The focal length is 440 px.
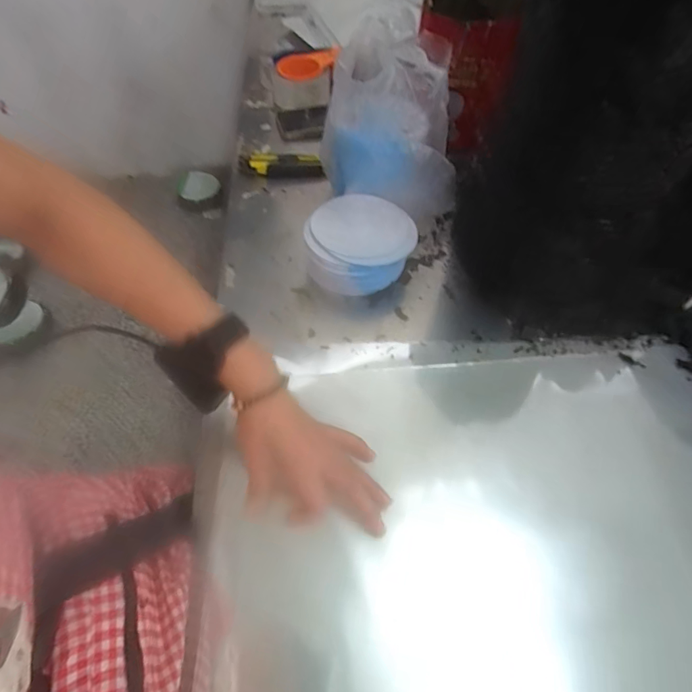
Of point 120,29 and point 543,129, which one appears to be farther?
point 120,29

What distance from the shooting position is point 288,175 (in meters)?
0.69

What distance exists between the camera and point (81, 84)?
4.669 feet

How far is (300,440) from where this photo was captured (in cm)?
37.2

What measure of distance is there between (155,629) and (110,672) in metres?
0.06

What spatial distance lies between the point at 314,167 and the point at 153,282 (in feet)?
1.43

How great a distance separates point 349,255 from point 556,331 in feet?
0.85

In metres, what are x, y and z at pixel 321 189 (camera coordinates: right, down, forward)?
(-0.036, -0.238, 0.673)

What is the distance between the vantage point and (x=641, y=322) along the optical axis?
0.54m

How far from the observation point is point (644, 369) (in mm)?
495

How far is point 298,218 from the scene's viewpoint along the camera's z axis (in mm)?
638

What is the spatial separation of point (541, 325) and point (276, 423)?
346 mm

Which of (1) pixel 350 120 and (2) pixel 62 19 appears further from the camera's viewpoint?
(2) pixel 62 19

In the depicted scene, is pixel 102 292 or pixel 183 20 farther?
pixel 183 20

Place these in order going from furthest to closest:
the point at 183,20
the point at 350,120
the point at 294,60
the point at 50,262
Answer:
the point at 183,20 > the point at 294,60 > the point at 350,120 > the point at 50,262

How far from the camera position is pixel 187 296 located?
334mm

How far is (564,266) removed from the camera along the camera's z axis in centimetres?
49.3

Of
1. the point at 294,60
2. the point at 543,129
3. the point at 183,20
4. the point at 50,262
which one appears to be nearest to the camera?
the point at 50,262

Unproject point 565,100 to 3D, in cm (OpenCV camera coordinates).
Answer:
(20.5, -22.9, 41.4)

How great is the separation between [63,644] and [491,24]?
2.500ft

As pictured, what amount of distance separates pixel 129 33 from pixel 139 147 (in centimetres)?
33.3

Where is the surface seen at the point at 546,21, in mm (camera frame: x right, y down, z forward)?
(174, -282, 386)

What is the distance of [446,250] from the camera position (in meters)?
0.60
